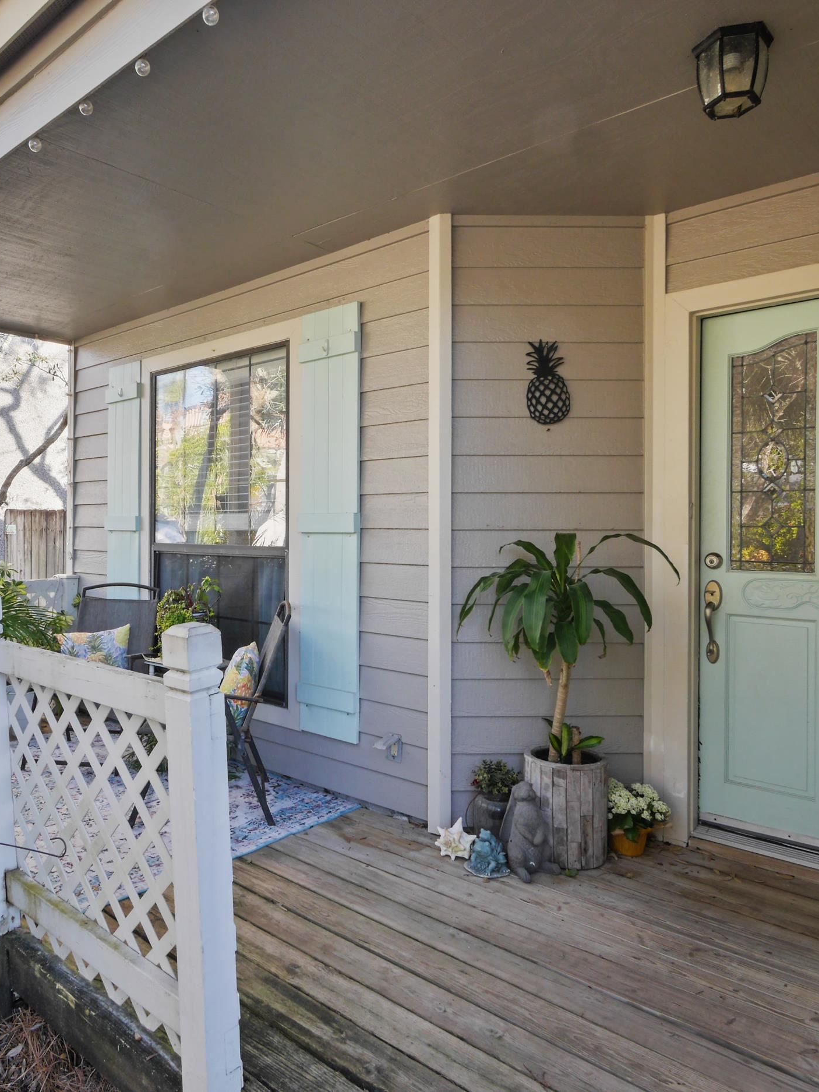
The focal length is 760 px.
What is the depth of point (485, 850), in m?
2.748
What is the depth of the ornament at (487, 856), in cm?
282.0
